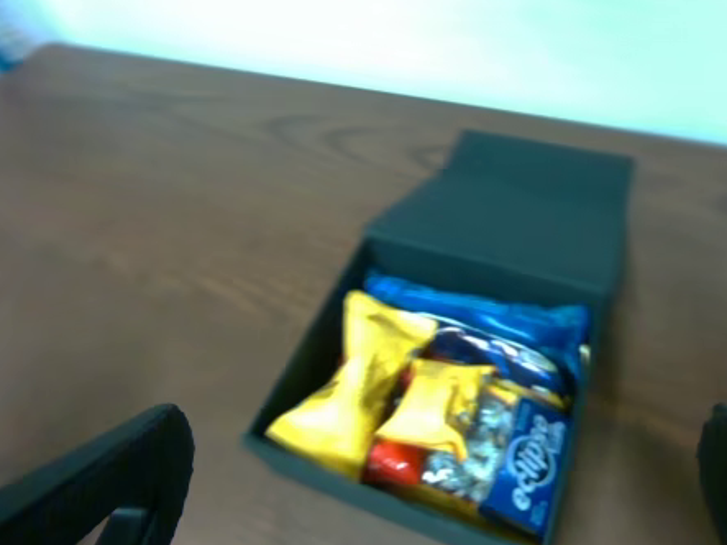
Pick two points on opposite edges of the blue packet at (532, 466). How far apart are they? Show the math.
True size ≈ 3.4 cm
Edge pixels: (505, 456), (557, 476)
Apparent size = √((557 − 505)² + (476 − 456)²) = 56 px
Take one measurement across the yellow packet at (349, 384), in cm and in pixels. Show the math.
True size ≈ 11.1 cm
Edge pixels: (311, 456), (390, 307)
Apparent size = √((390 − 311)² + (456 − 307)²) = 169 px
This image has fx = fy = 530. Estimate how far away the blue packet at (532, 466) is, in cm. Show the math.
Depth = focal length × true size ÷ apparent size = 530 × 3.4 ÷ 56 = 32.2 cm
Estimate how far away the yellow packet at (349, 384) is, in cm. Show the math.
Depth = focal length × true size ÷ apparent size = 530 × 11.1 ÷ 169 = 34.8 cm
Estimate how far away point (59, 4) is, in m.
0.856
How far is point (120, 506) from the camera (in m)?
0.076
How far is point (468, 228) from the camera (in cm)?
45.1
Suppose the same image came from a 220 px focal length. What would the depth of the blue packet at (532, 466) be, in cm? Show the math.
Depth = focal length × true size ÷ apparent size = 220 × 3.4 ÷ 56 = 13.4 cm
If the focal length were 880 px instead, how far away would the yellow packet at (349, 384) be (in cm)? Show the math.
Depth = focal length × true size ÷ apparent size = 880 × 11.1 ÷ 169 = 57.8 cm
